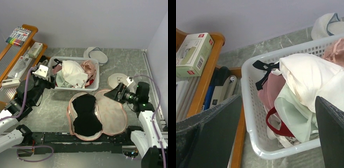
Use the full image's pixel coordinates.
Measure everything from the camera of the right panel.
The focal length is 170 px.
Q1. How far does the white basket located at (x=254, y=114) sit to either side of the jaws in inches? Reply in plain English.
A1. 2.3 in to the left to line up with the white basket located at (x=254, y=114).

Q2. Tell me the along-axis distance from the gripper's tips to the white basket located at (x=254, y=114). I need it in inches. Tell me briefly.
A2. Roughly 3.4 in.

